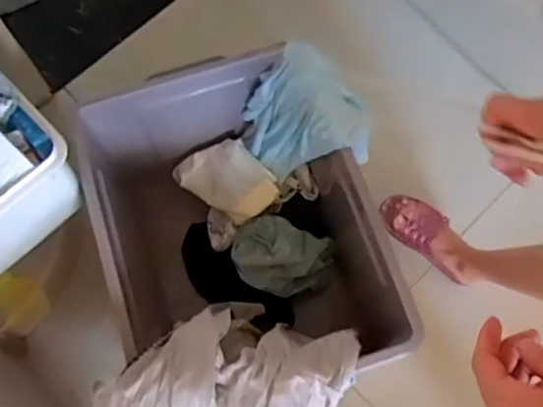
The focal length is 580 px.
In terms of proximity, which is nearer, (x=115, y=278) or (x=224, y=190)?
(x=115, y=278)

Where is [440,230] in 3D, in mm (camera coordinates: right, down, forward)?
(294, 47, 1006)

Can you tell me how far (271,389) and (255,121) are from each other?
0.457 m

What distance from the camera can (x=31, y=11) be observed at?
47.74 inches

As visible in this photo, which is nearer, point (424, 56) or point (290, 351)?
point (290, 351)

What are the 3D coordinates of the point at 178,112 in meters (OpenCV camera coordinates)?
(-0.150, -0.147, 0.933)

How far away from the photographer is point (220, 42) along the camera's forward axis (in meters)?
1.225

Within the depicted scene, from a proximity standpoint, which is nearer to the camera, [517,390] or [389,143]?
[517,390]

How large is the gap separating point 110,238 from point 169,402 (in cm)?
25.1

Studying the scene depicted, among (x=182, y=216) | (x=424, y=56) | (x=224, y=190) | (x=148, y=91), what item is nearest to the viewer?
(x=148, y=91)

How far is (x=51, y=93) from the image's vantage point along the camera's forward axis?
1.168 meters

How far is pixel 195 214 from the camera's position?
43.94 inches

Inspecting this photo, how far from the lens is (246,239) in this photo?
97.9 centimetres

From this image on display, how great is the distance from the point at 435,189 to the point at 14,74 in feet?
2.770

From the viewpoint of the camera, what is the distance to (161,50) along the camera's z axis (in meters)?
1.181

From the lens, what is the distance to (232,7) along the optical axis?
123.2 cm

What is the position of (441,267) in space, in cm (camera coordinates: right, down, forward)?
(30.7, 11.6, 104.3)

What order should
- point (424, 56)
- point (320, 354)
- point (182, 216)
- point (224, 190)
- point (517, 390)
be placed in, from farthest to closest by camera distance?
point (424, 56), point (182, 216), point (224, 190), point (320, 354), point (517, 390)

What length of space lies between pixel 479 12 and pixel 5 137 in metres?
0.922

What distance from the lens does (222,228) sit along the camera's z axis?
105.8 cm

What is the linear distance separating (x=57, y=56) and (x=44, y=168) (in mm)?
608

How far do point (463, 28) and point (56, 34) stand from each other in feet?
2.788

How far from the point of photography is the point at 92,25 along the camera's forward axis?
4.127 ft
